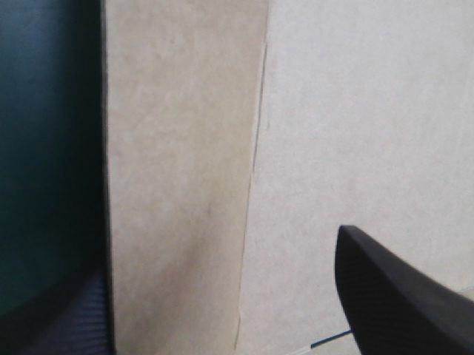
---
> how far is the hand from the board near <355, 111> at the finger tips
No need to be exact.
The fingertips are 0.13 meters from the board near <355, 111>.
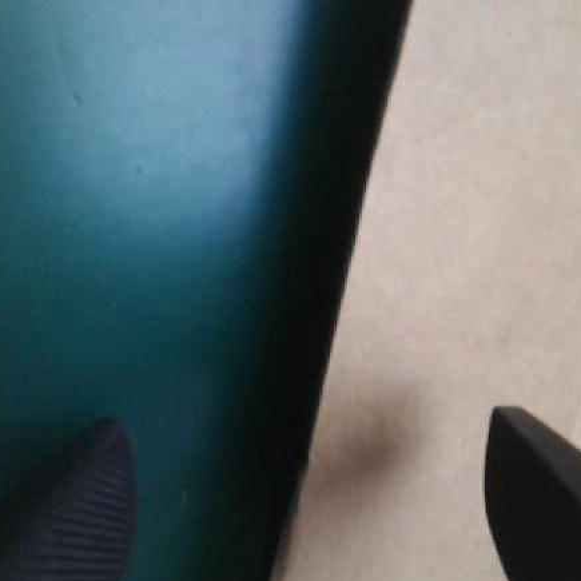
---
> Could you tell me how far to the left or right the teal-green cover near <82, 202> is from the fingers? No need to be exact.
Should be 0.04 meters left.
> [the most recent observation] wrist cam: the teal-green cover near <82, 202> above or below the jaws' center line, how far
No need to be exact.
Jog 0.04 meters up.
